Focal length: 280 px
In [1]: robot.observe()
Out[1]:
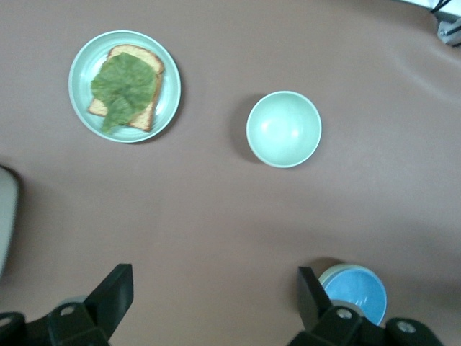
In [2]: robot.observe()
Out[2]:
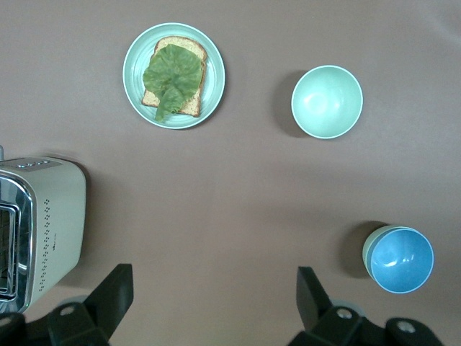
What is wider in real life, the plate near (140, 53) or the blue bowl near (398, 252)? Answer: the plate
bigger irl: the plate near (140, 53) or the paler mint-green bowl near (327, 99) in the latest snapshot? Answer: the plate
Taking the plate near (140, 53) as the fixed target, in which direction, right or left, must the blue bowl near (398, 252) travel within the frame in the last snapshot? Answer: left
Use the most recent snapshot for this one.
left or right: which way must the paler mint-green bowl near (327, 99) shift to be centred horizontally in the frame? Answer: left
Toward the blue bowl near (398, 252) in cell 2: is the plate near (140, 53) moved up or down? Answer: down
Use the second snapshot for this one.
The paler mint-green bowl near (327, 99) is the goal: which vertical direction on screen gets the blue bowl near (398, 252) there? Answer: up
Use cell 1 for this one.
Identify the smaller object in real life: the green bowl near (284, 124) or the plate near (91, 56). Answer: the green bowl
